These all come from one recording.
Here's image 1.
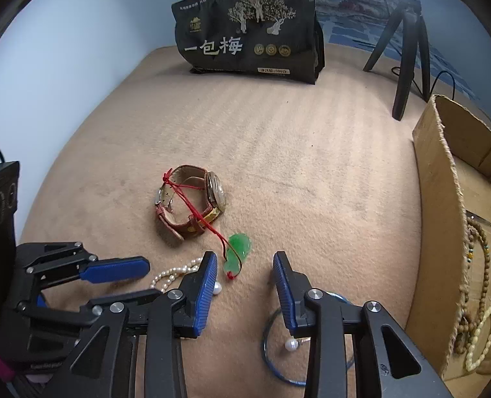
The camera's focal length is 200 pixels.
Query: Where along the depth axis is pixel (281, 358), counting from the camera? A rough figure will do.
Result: Its depth is about 10 cm.
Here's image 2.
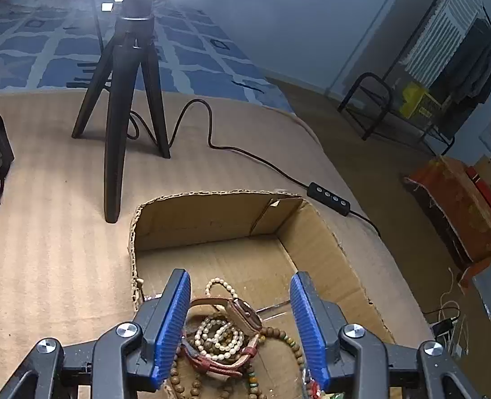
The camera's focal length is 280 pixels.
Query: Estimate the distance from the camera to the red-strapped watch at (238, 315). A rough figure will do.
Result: About 18 cm from the camera.
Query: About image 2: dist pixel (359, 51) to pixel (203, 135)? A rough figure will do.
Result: Looks like 188 cm.
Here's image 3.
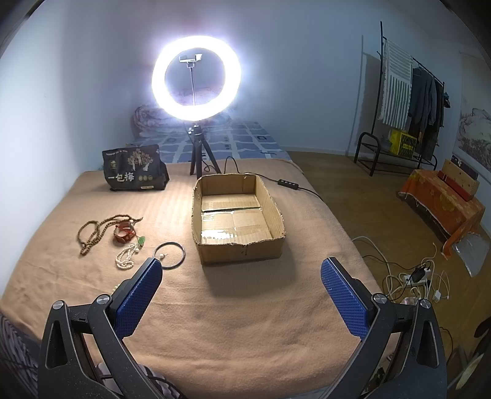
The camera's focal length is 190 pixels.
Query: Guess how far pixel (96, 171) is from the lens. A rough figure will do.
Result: Roughly 67 cm.
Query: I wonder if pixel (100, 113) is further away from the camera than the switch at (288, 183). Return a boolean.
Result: True
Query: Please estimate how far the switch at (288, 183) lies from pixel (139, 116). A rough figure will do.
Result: approx 113 cm
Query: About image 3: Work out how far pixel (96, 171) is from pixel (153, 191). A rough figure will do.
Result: About 41 cm.
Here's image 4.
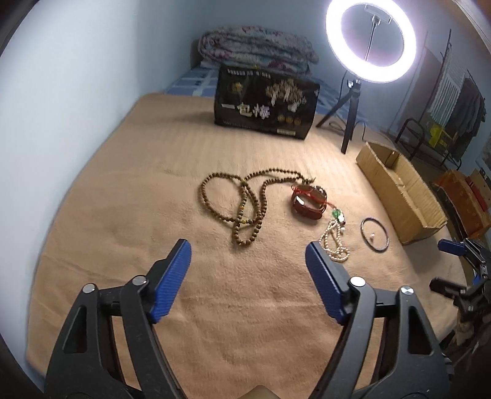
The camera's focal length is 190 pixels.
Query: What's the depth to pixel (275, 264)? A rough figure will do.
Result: I'd say 22 cm.
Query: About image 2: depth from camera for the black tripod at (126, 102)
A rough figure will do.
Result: The camera is 20 cm from the black tripod at (126, 102).
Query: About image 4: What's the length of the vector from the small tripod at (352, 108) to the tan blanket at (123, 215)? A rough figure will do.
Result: They're about 55 cm apart.
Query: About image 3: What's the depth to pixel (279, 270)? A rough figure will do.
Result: It's 34 cm away.
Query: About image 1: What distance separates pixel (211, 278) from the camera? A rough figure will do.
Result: Roughly 10 cm.
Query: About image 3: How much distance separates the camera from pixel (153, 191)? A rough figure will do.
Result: About 56 cm.
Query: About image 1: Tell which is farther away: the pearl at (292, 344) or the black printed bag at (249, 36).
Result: The black printed bag is deeper.
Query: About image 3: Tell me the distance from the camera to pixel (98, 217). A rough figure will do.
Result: It's roughly 44 cm from the lens.
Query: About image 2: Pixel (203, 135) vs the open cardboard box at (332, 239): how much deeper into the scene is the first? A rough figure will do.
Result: by 14 cm
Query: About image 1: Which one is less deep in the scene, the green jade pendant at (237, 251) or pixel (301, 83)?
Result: The green jade pendant at (237, 251) sits closer.
